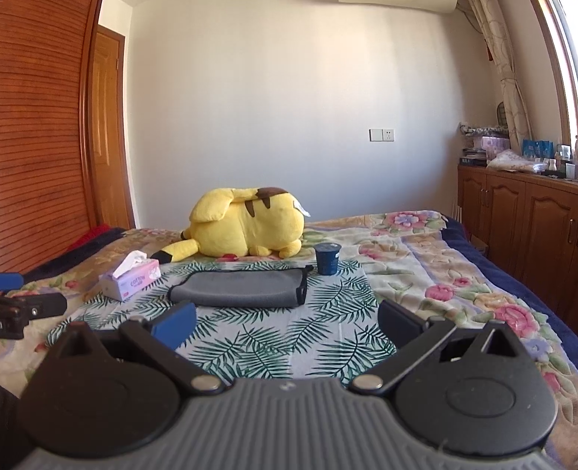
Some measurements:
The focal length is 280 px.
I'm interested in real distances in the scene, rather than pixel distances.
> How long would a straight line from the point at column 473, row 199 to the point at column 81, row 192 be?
2128 millimetres
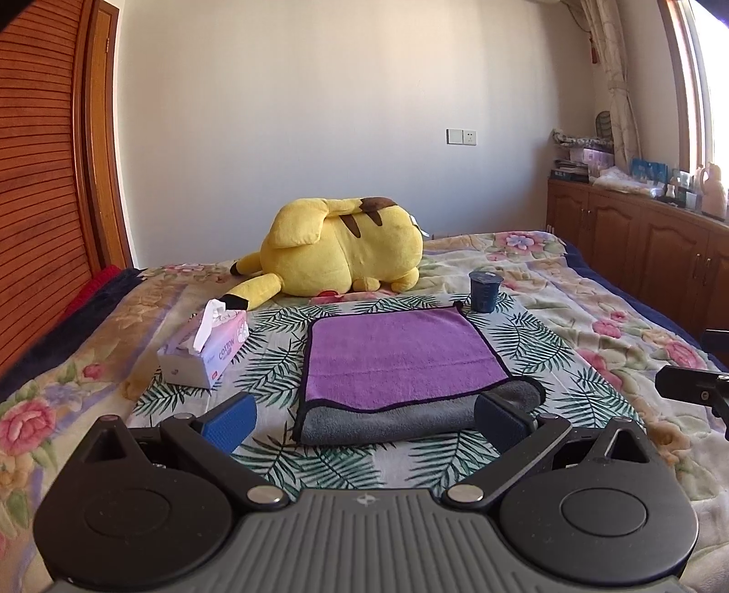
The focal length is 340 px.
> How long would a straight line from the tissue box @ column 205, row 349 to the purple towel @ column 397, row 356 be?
270 millimetres
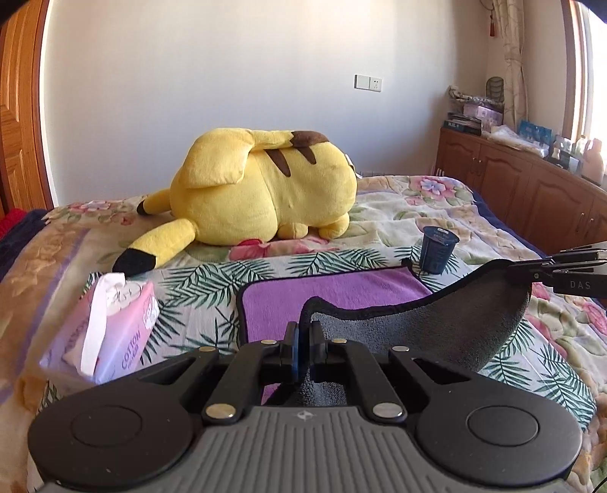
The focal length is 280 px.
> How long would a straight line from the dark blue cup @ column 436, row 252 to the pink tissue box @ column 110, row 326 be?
460 millimetres
